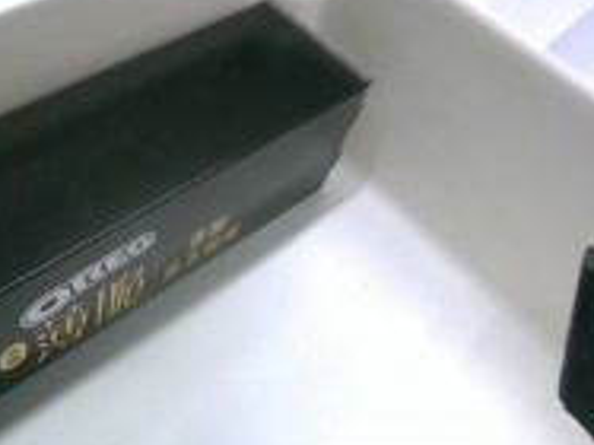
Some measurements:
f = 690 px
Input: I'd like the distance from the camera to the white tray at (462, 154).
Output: Measured from the camera, the white tray at (462, 154) is 9.3 inches away.
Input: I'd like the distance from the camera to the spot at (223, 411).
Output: Measured from the camera, the spot at (223, 411) is 8.0 inches away.
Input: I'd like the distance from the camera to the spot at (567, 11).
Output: Measured from the camera, the spot at (567, 11) is 14.9 inches away.
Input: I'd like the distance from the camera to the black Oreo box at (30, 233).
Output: Measured from the camera, the black Oreo box at (30, 233) is 6.3 inches away.
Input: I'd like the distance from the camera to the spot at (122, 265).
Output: Measured from the camera, the spot at (122, 265) is 7.2 inches away.
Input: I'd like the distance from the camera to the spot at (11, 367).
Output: Measured from the camera, the spot at (11, 367) is 6.9 inches away.
